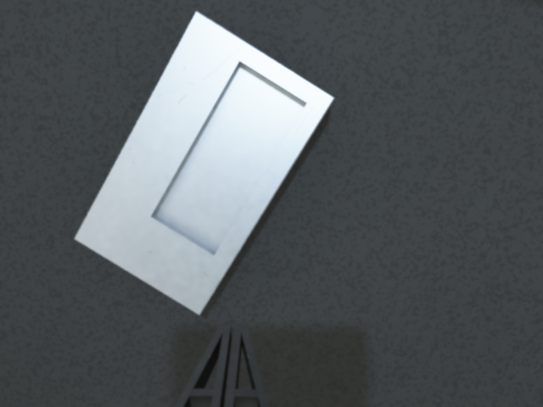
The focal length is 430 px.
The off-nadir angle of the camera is 10°.
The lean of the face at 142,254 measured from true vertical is 90°.
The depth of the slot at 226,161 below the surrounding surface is 0.005 m.
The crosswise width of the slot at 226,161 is 0.030 m.
